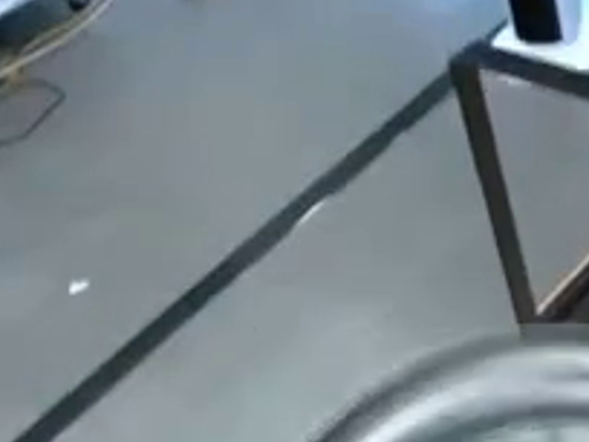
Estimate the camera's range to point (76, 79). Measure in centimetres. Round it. 279 cm, roughly.
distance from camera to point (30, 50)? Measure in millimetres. 2982 mm or so.
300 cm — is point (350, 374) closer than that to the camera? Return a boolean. true
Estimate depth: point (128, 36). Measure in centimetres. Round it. I'd say 288 cm.
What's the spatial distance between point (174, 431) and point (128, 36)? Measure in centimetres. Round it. Straight line: 150 cm.
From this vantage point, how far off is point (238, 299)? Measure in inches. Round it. 74 in.
